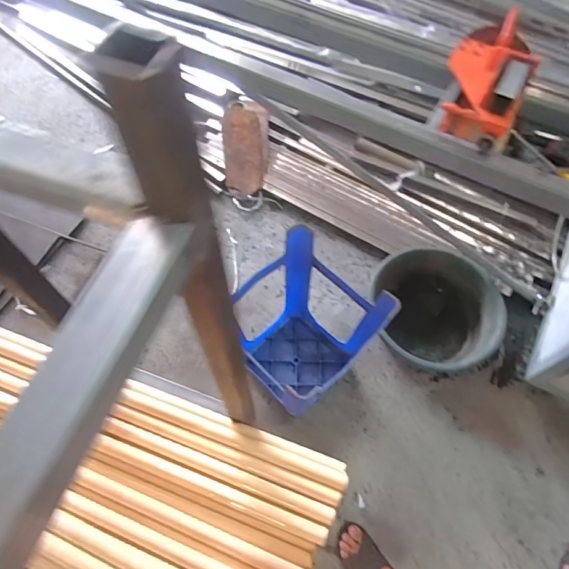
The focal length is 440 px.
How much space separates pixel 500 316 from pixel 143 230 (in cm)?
129.0

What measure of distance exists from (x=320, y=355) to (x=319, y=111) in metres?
0.744

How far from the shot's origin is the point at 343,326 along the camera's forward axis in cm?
149.4

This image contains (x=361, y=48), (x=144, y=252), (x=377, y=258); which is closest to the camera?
(x=144, y=252)

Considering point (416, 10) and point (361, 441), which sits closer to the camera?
point (361, 441)

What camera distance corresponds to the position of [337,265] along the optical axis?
62.85 inches

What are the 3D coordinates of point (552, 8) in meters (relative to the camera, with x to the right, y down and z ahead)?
(1.272, -1.310, 2.092)

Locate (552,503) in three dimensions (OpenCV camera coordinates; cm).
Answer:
(75.6, 61.8, 124.3)

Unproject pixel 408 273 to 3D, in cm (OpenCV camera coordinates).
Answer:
(42.2, -3.7, 149.1)

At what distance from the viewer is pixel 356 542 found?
1.165m

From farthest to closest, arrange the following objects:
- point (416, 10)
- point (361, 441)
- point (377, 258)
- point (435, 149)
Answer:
point (416, 10), point (377, 258), point (361, 441), point (435, 149)

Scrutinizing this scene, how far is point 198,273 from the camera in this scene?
0.383 m

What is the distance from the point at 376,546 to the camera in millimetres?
1166

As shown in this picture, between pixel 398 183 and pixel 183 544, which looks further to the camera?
pixel 398 183

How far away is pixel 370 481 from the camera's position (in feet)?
4.106

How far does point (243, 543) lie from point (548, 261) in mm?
1449

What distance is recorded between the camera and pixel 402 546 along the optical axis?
1.180 m

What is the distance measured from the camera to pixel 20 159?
1.076ft

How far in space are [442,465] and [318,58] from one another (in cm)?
175.2

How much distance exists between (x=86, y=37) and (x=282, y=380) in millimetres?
2221

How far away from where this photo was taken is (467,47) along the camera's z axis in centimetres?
107.2

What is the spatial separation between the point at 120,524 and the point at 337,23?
1.247 metres

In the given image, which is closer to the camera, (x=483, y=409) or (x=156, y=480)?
(x=156, y=480)
